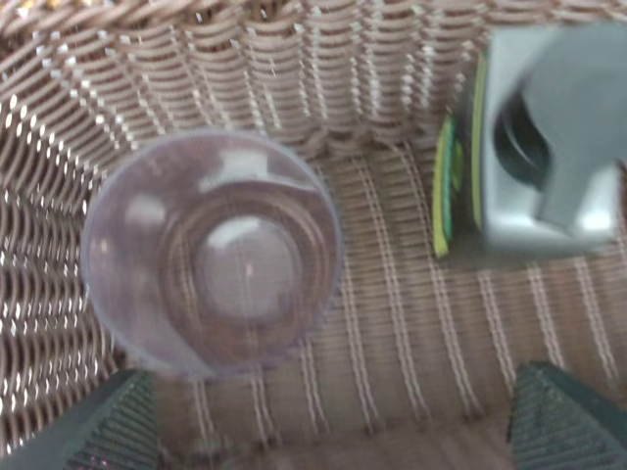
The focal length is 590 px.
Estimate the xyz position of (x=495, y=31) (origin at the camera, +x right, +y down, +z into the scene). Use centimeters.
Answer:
(5.4, -5.9, 17.7)

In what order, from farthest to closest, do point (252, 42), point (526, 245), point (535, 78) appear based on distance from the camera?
point (252, 42), point (526, 245), point (535, 78)

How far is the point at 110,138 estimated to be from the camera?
10.26 inches

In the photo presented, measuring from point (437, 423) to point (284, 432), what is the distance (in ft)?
0.207

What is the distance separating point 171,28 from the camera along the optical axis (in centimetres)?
20.7

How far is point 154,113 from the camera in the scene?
0.250m

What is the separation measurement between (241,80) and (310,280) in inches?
3.43

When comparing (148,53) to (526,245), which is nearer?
(526,245)

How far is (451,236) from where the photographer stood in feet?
0.720

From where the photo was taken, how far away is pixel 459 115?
212 mm

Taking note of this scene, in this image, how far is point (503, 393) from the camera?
0.251m

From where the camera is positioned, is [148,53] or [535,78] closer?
[535,78]

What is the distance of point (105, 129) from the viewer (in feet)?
0.837

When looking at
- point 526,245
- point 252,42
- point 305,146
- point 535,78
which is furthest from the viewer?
point 305,146

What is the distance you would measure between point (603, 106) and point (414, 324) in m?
0.143

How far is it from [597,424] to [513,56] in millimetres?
119

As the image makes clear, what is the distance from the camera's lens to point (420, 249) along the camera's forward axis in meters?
0.265

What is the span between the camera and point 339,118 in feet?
0.848

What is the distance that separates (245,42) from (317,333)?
122mm

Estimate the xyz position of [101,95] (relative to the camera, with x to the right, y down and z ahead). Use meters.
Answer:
(-0.083, -0.053, 0.236)

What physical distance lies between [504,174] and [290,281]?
11.4 centimetres

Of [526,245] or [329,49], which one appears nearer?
[526,245]

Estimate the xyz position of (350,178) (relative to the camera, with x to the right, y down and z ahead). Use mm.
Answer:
(17, -24, 269)
